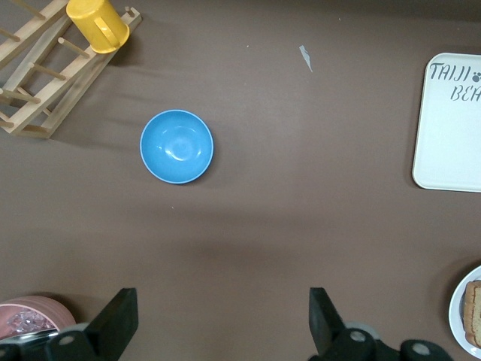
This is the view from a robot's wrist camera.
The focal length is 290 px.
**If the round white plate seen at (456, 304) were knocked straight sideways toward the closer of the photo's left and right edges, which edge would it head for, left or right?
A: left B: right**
B

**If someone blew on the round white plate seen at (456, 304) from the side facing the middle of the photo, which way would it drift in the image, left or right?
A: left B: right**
B

